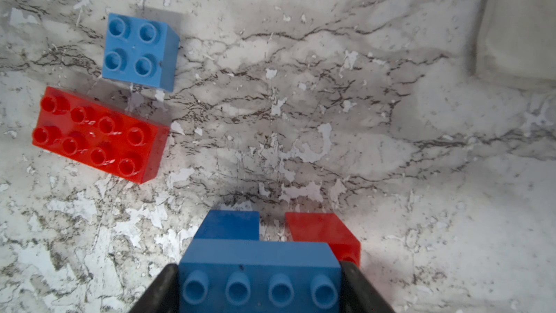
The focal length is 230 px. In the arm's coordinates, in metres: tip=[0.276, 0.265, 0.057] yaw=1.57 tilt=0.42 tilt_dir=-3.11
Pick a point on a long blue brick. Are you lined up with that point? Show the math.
Long blue brick: at (259, 303)
Spot straight below the gripper: (254, 279)
Offset right in the image ≈ 0.002 m
Offset up in the image ≈ -0.003 m
Image right, in the arm's axes = (cos(yaw), sin(yaw)) = (cos(1.57), sin(1.57)) = (0.001, 1.000)
Image up, in the arm's axes = (-sin(yaw), cos(yaw)) = (-1.000, 0.001)
Move = offset right × image right + offset up × image up = 0.002 × (0.001, 1.000) + (-0.003) × (-1.000, 0.001) = (0.003, 0.002) m
Target = tip + move = (0.276, 0.265) + (0.003, 0.002) = (0.279, 0.267) m
Length of the move = √(0.003² + 0.002²) = 0.004 m
Lined up (within 0.02 m)? 0.004 < 0.02, so yes
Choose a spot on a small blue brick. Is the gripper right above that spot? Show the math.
Small blue brick: at (228, 225)
Spot straight below the gripper: (254, 279)
Offset right in the image ≈ -0.014 m
Offset up in the image ≈ 0.010 m
Image right, in the arm's axes = (cos(yaw), sin(yaw)) = (cos(1.57), sin(1.57)) = (0.001, 1.000)
Image up, in the arm's axes = (-sin(yaw), cos(yaw)) = (-1.000, 0.001)
Move = offset right × image right + offset up × image up = -0.014 × (0.001, 1.000) + 0.010 × (-1.000, 0.001) = (-0.010, -0.014) m
Target = tip + move = (0.276, 0.265) + (-0.010, -0.014) = (0.266, 0.251) m
Length of the move = √((-0.010)² + (-0.014)²) = 0.017 m
Lined up (within 0.02 m)? 0.017 < 0.02, so yes
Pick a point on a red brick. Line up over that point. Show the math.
Red brick: at (321, 232)
Spot straight below the gripper: (254, 279)
Offset right in the image ≈ 0.035 m
Offset up in the image ≈ 0.008 m
Image right, in the arm's axes = (cos(yaw), sin(yaw)) = (cos(1.57), sin(1.57)) = (0.001, 1.000)
Image up, in the arm's axes = (-sin(yaw), cos(yaw)) = (-1.000, 0.001)
Move = offset right × image right + offset up × image up = 0.035 × (0.001, 1.000) + 0.008 × (-1.000, 0.001) = (-0.008, 0.035) m
Target = tip + move = (0.276, 0.265) + (-0.008, 0.035) = (0.268, 0.300) m
Length of the move = √((-0.008)² + 0.035²) = 0.036 m
Lined up already (within 0.02 m)? 0.036 ≥ 0.02, so no
